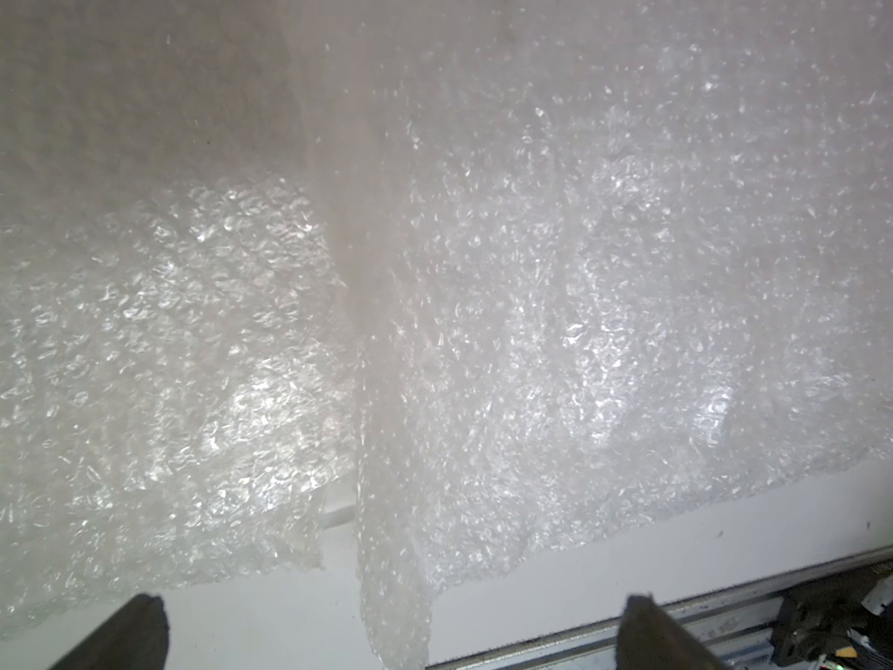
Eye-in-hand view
Prompt: Tell me whether the jaws would still fall short of the bubble wrap seen at x=657, y=164 once pushed 0.2m along their axis. (yes/no)
Response: no

Prompt: What is the two-direction offset between the gripper axis and the bubble wrap seen at x=657, y=164? Answer in a sentence.
Response: Depth aside, aligning with the bubble wrap seen at x=657, y=164 needs a move of 0.120m to the right and 0.067m up.

